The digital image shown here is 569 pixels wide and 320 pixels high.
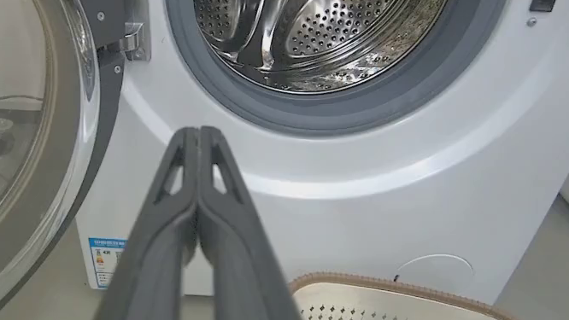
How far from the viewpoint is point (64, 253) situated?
70.3 centimetres

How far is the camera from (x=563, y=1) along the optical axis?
17.27 inches

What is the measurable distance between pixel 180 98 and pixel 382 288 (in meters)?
0.338

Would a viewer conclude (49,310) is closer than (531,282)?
Yes

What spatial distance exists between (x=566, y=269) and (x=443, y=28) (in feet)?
1.887

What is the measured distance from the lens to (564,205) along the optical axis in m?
0.970

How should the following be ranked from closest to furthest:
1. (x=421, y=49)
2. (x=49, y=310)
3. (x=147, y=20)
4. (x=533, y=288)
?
(x=147, y=20), (x=421, y=49), (x=49, y=310), (x=533, y=288)

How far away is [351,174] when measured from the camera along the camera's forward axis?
54.4 centimetres

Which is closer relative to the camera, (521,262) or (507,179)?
(507,179)

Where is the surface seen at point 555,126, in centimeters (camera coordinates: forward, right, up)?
(50.7, 29.3, 3.8)

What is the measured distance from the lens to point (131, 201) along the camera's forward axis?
1.710ft

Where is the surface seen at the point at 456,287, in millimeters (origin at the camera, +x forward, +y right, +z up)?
(659, 237, -177)

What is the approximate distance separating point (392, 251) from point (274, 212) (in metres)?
0.174

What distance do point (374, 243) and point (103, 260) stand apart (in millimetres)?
376

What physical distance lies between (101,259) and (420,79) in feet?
1.583

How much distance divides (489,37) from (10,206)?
481 millimetres

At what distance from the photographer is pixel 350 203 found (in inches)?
21.63

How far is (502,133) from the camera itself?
0.507 metres

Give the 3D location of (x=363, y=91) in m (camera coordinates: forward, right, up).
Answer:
(0.511, 0.090, 0.081)

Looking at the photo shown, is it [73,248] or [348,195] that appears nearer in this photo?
[348,195]

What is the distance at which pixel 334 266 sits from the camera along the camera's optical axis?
2.025 ft

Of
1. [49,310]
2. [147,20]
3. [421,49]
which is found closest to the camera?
[147,20]

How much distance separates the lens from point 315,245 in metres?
0.590
